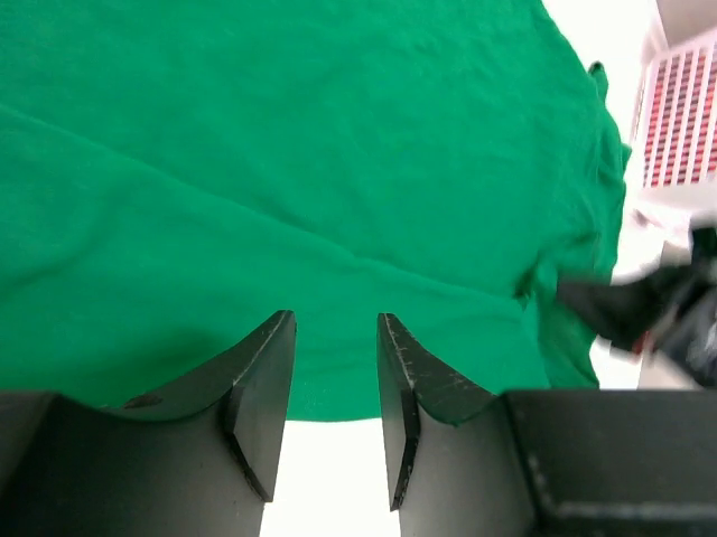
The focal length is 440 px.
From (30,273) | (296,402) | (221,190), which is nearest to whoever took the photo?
(30,273)

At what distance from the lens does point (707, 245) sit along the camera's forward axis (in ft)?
1.281

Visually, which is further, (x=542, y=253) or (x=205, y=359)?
(x=542, y=253)

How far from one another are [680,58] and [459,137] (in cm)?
43.9

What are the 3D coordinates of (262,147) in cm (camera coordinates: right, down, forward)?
(-3.8, -5.5, 19.3)

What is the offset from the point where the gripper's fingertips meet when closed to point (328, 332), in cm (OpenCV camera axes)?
(-0.6, 1.5, 8.3)

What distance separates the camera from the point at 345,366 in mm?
244

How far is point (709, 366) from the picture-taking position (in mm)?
366

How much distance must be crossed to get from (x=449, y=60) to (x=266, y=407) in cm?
25.7

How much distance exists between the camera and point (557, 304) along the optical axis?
42.5cm

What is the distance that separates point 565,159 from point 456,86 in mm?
186

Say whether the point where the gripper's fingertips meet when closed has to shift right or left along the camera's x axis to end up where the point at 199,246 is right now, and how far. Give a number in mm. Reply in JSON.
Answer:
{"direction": "left", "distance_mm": 56}

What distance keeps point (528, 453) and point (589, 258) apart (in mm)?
509

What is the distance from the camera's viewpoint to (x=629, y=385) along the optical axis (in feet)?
2.263

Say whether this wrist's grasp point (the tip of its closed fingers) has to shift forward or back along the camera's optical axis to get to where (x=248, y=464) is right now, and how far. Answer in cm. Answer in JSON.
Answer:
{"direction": "back", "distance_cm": 6.9}

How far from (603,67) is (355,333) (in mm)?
407

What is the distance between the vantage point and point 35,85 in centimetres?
13.6

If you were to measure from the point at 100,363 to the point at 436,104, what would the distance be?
230 mm

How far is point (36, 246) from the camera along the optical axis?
0.140 meters

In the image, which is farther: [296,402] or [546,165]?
[546,165]

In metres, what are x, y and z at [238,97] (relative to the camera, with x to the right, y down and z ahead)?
(-0.047, -0.073, 0.183)

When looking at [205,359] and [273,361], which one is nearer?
[273,361]

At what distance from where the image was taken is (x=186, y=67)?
16.7cm

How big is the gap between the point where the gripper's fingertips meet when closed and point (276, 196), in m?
0.078

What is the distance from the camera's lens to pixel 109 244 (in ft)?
0.508

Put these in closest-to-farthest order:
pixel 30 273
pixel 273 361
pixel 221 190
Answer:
pixel 273 361
pixel 30 273
pixel 221 190

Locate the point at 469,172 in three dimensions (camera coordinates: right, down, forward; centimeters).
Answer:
(8.3, -7.0, 30.6)
